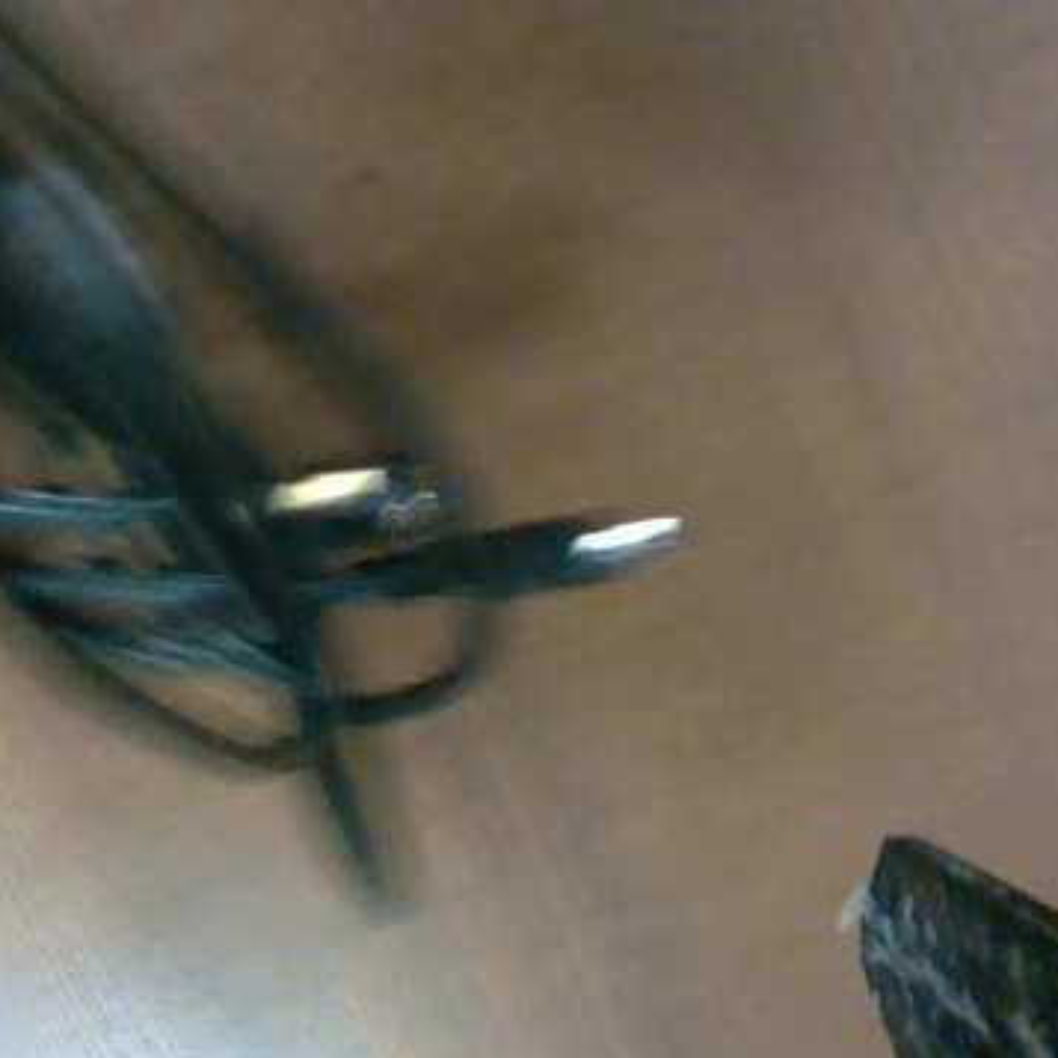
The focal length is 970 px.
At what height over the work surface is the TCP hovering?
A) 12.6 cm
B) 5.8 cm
A

